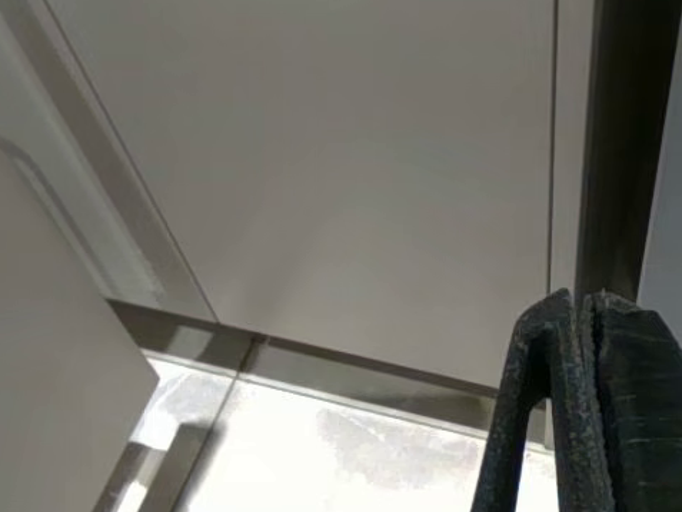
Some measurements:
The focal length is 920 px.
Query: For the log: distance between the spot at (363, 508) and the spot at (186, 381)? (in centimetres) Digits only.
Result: 24.1
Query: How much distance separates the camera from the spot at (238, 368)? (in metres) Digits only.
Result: 0.981
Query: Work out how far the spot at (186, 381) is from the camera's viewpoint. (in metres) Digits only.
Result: 0.982
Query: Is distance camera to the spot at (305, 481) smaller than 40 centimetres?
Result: no
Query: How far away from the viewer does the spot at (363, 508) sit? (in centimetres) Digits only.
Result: 85.5
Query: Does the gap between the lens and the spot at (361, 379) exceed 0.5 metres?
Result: yes
